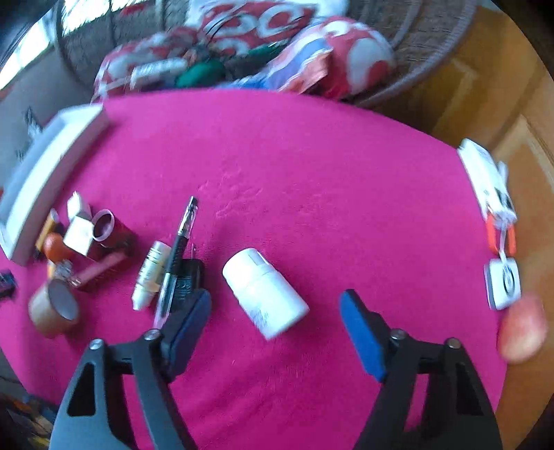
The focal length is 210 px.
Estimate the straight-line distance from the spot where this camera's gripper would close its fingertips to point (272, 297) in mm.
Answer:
9

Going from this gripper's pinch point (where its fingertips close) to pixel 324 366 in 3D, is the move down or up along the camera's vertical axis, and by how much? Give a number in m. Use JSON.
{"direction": "down", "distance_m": 0.069}

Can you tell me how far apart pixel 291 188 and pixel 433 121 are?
1.556 ft

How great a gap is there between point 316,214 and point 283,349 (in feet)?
0.402

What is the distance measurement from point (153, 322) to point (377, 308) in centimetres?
19.3

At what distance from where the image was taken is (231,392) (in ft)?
0.430

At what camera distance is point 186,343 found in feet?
0.251

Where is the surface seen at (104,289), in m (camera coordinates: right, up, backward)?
(-0.167, -0.055, -0.154)

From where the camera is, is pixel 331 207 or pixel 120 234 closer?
pixel 120 234

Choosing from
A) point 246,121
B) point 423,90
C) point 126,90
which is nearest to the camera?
point 246,121

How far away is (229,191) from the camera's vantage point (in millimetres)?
203

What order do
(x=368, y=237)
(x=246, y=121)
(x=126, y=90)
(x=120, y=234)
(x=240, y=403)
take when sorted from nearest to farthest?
(x=240, y=403)
(x=120, y=234)
(x=368, y=237)
(x=246, y=121)
(x=126, y=90)

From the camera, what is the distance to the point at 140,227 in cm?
18.3

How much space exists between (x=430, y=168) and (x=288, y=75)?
0.264m

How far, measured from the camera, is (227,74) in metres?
0.374

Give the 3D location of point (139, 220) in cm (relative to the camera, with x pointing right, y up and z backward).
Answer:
(-13.8, 1.4, -18.6)

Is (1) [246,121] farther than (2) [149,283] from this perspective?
Yes

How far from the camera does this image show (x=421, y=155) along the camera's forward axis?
24.8 centimetres

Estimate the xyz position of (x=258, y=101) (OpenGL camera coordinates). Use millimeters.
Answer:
(-25, 195, -271)

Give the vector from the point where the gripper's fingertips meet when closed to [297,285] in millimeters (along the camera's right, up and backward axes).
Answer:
(17, -6, -41)

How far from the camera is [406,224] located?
0.652 feet

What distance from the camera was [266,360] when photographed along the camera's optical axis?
5.68 inches

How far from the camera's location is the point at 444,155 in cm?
25.8

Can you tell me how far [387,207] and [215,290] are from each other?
0.189 metres

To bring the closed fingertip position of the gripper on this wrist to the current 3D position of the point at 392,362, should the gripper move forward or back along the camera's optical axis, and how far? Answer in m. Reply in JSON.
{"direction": "back", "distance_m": 0.071}

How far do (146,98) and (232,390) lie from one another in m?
0.456
